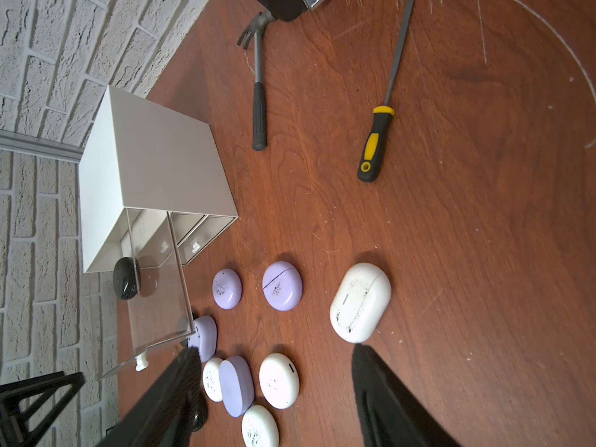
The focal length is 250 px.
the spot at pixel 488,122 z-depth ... 18.7 cm
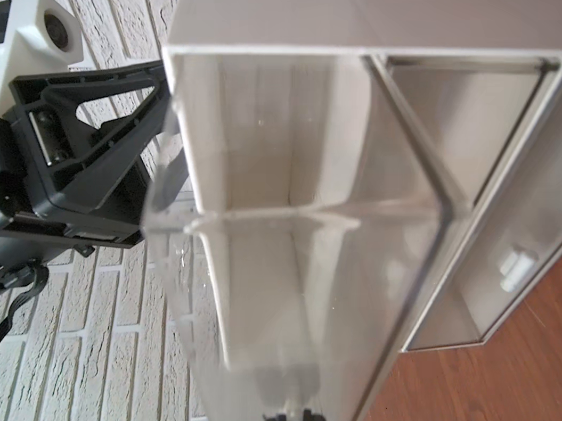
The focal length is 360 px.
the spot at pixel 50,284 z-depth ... 68.8 cm
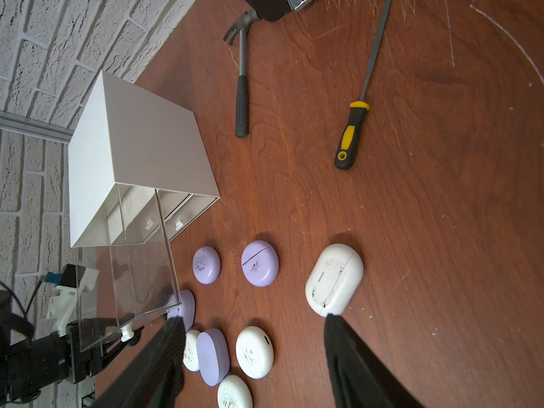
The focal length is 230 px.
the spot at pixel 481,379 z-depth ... 17.2 cm
